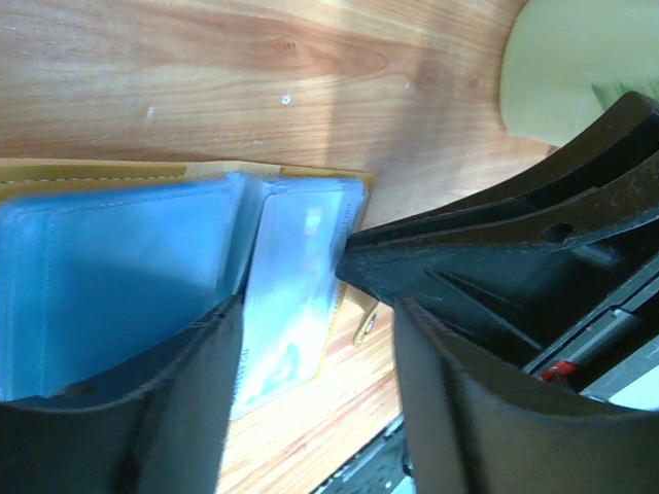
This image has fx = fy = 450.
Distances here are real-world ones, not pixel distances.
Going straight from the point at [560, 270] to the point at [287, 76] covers 0.11 meters.
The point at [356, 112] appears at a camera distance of 0.17 meters.
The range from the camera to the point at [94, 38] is 0.09 meters.
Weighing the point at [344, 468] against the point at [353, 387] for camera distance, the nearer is the point at [353, 387].
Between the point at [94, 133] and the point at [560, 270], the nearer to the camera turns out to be the point at [94, 133].
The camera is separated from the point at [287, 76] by 0.14 meters.
